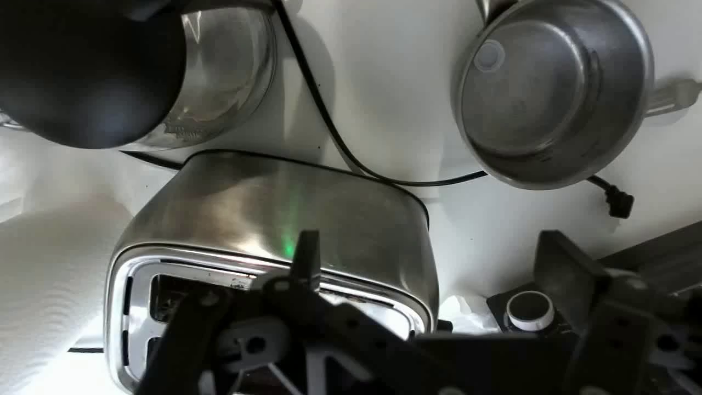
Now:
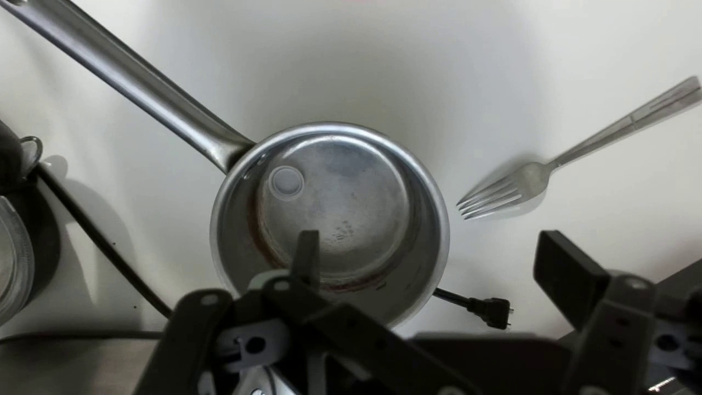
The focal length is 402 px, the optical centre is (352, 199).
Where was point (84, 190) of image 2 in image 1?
[308, 29]
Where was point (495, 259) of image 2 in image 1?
[633, 158]
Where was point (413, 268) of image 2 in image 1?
[586, 142]
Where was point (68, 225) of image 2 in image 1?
[286, 60]
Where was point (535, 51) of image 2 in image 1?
out of view
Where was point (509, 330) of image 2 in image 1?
[623, 224]
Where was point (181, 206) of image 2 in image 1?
[388, 60]
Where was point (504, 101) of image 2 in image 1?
[687, 16]
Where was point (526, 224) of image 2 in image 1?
[669, 131]
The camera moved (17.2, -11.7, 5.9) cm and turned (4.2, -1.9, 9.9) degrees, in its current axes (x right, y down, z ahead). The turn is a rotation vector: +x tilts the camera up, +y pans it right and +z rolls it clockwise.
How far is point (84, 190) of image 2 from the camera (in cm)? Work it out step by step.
Match in image 1: (308, 29)
Lens distortion: small
Corrected for the turn = (308, 29) rotated by (-4.2, 1.9, -9.9) degrees = (297, 72)
Shift in x = 297 - 84 = 213 px
Pixels from centre = 297 - 352 = -55 px
Depth = (focal length · move right - pixels from centre · move ahead) / shift = (402 · 17.2 - (-55) · 5.9) / 213 = (6914.4 - (-324.5)) / 213 = 7238.9 / 213 = 34.0 cm
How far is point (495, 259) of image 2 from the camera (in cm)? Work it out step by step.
Match in image 1: (633, 158)
Lens distortion: small
Corrected for the turn = (633, 158) rotated by (-4.2, 1.9, -9.9) degrees = (642, 137)
Shift in x = 642 - 495 = 147 px
Pixels from centre = 642 - 352 = 290 px
Depth = (focal length · move right - pixels from centre · move ahead) / shift = (402 · 17.2 - 290 · 5.9) / 147 = (6914.4 - 1711) / 147 = 5203.4 / 147 = 35.4 cm
